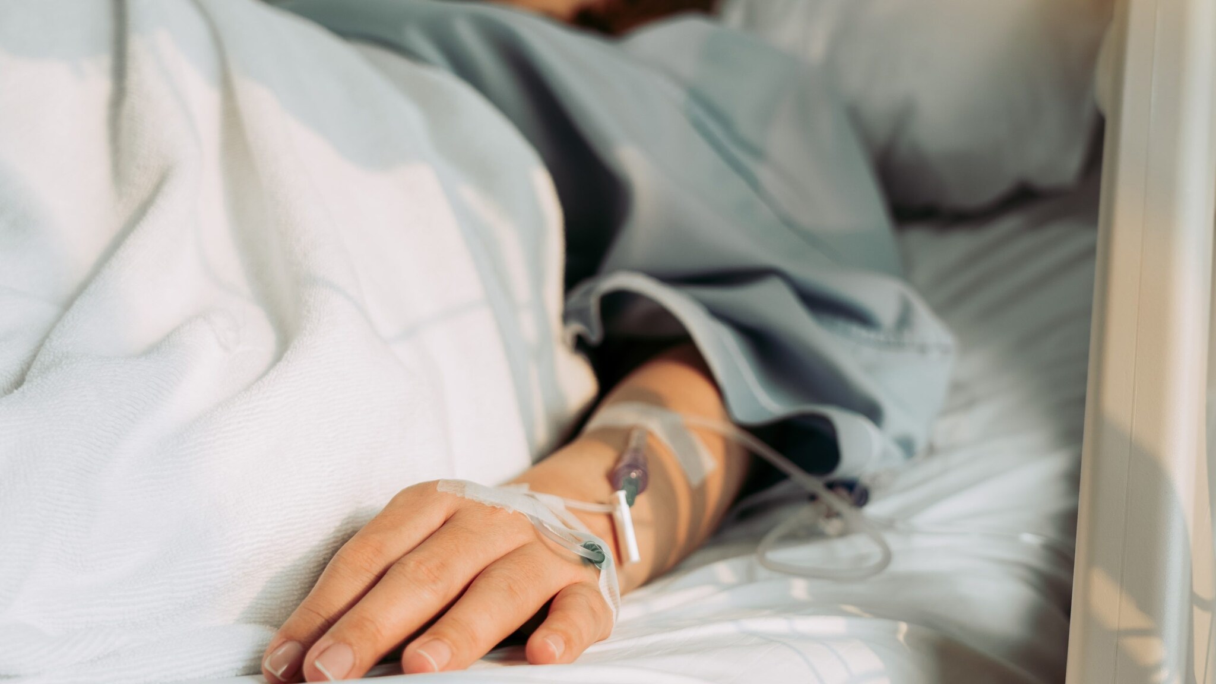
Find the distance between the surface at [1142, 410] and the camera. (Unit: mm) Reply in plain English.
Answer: In camera coordinates, the surface at [1142, 410] has a depth of 624 millimetres.
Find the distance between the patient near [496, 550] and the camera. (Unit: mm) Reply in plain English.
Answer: In camera coordinates, the patient near [496, 550] has a depth of 683 millimetres.
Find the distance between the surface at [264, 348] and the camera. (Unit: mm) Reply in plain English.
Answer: In camera coordinates, the surface at [264, 348] has a depth of 728 millimetres.
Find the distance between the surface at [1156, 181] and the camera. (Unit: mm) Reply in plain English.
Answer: In camera coordinates, the surface at [1156, 181] has a depth of 658 millimetres.
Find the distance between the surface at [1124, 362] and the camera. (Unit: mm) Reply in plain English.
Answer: In camera coordinates, the surface at [1124, 362] has a depth of 636 millimetres.
